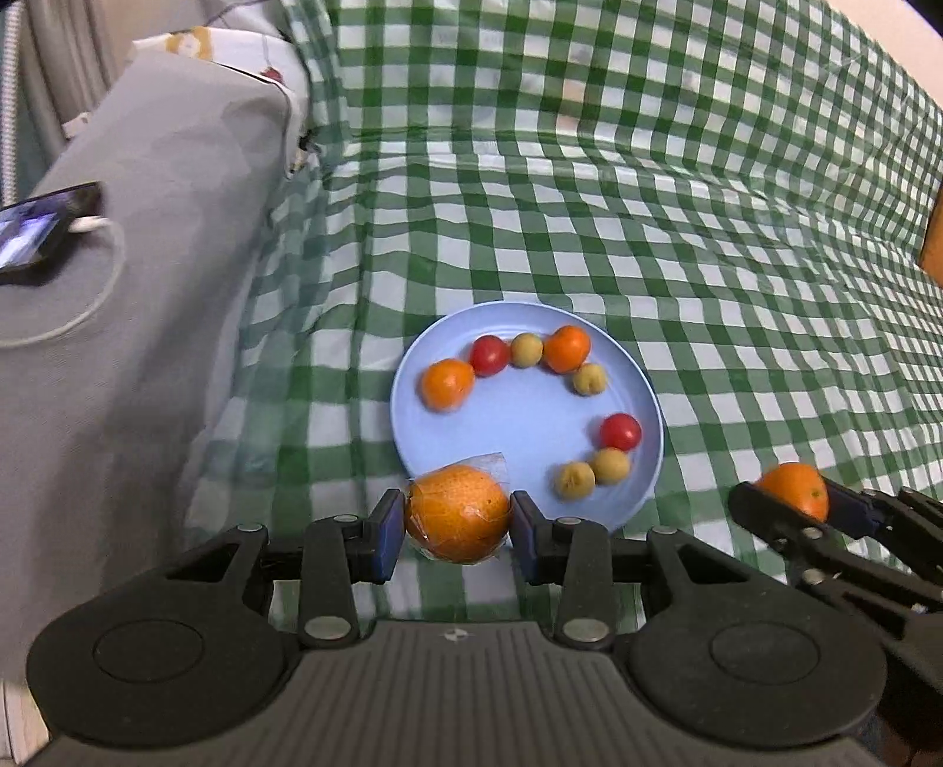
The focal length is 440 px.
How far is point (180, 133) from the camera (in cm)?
24.8
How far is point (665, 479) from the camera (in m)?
0.30
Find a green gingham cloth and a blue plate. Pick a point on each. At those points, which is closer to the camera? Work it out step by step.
Green gingham cloth: at (718, 182), depth ~ 54.7 cm
Blue plate: at (528, 416), depth ~ 31.8 cm
Depths: 31.8 < 54.7
Closer: blue plate
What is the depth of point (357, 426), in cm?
29.6
